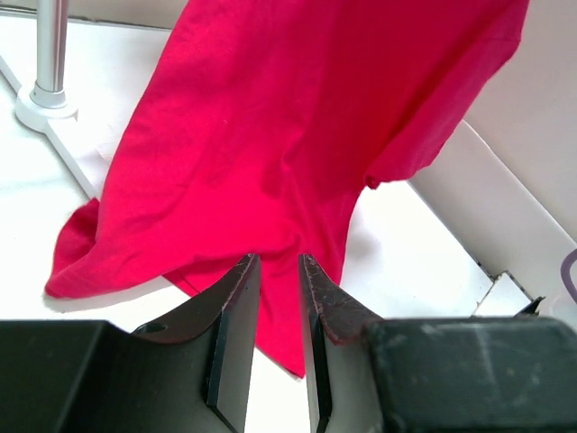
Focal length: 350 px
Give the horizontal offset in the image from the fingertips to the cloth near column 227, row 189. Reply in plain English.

It's 2.9 in left.

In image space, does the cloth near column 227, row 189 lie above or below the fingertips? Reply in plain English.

In the shot, the cloth near column 227, row 189 is above the fingertips.

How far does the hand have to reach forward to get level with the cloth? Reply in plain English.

Roughly 9.0 in.

